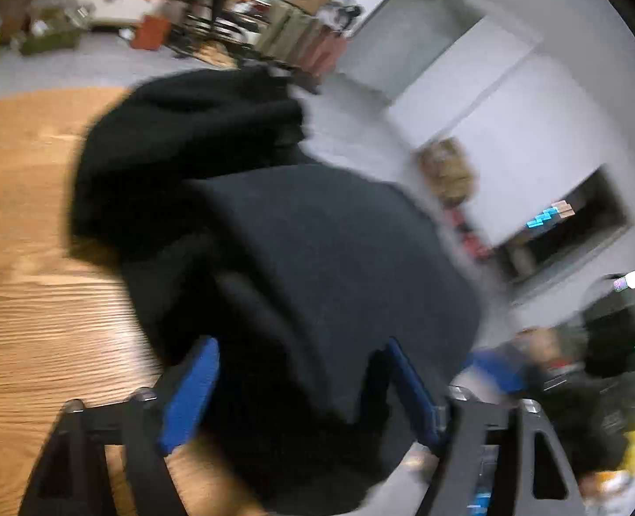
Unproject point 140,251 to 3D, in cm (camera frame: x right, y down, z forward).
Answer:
(-19.4, -0.8, 25.2)

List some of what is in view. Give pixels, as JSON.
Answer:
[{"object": "wooden table", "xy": [19, 252]}, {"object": "garment", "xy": [322, 274]}]

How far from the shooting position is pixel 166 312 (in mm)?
238

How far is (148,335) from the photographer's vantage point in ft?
0.790

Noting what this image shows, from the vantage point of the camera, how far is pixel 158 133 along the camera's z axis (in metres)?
0.205

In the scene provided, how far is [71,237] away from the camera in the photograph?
229 millimetres

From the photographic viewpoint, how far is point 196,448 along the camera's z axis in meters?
0.213

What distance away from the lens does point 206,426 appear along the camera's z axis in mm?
230

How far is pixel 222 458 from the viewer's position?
0.721 ft

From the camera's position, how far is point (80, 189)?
197mm

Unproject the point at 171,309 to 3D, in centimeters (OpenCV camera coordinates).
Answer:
(-14.4, 5.1, 23.7)

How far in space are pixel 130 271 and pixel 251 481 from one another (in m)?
0.275
